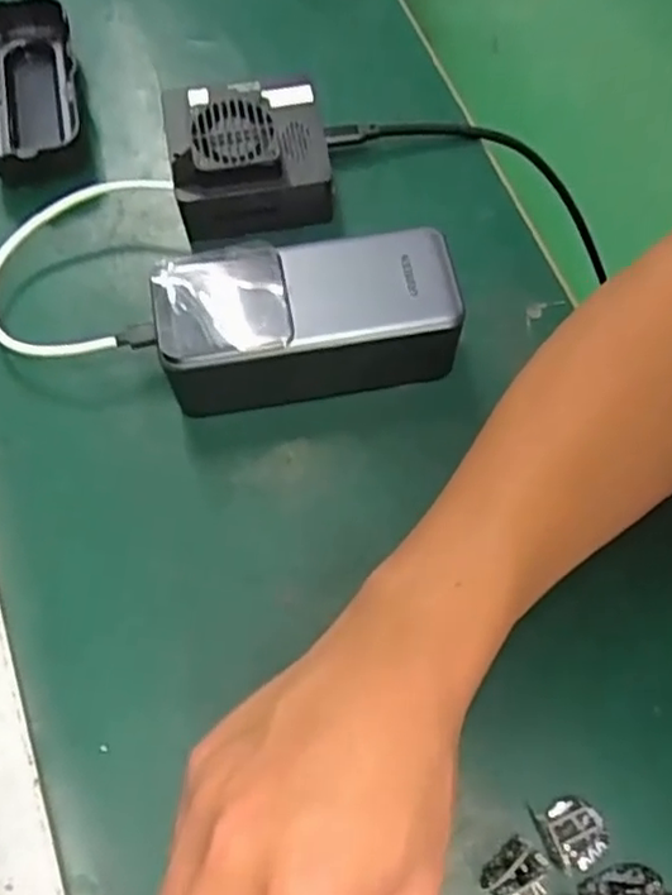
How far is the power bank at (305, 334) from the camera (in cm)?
35.3
